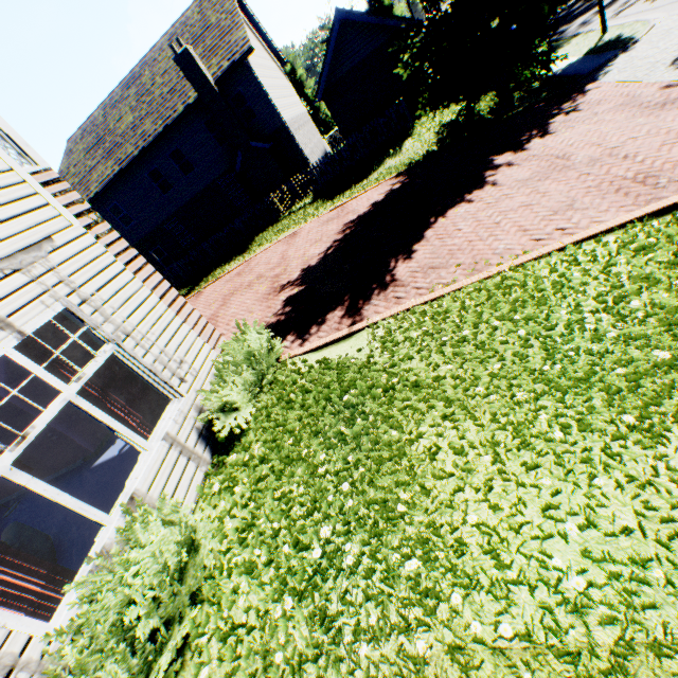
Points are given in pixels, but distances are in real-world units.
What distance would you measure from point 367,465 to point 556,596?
1.85 metres

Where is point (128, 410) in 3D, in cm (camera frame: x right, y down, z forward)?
(-292, 99, 470)

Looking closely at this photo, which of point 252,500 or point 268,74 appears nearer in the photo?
point 252,500

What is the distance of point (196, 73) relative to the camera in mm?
17531

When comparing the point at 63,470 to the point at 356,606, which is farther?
the point at 63,470

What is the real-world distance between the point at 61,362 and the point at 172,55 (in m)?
24.4

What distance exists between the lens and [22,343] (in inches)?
155

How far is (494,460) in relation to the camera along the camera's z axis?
11.0ft

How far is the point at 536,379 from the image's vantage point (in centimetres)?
385

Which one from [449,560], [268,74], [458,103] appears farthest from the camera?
[268,74]

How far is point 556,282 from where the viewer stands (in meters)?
4.91

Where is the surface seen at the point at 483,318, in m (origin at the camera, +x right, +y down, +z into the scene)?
(2.17, -0.31, 5.09)

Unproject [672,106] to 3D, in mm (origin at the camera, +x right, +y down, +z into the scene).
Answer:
(7436, -5190, 7566)

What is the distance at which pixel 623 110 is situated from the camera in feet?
28.1

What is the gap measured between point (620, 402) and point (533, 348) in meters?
1.16

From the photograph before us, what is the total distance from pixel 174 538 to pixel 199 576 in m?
0.47

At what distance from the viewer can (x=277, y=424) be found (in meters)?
4.42

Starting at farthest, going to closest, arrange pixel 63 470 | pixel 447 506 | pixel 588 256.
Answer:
pixel 63 470 > pixel 588 256 > pixel 447 506

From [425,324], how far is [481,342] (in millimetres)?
1077

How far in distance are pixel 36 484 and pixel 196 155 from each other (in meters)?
21.9

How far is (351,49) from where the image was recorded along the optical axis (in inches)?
676

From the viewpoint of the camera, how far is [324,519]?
3197 mm
